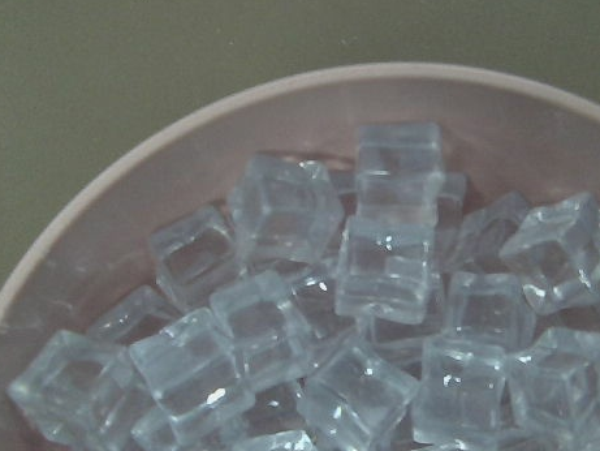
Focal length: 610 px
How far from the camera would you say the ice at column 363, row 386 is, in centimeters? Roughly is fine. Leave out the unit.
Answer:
16
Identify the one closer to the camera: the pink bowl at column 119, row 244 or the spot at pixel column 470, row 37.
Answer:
pink bowl at column 119, row 244
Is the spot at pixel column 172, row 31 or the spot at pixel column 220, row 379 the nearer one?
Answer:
spot at pixel column 220, row 379
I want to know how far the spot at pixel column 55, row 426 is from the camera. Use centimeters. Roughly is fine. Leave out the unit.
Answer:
16
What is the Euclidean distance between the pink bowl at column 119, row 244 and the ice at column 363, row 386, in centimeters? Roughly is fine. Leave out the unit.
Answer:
8
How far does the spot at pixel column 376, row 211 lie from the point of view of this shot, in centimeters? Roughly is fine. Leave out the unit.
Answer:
16
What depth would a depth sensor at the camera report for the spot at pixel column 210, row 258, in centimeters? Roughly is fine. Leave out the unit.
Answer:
17
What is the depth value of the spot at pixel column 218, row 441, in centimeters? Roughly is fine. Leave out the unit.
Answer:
16
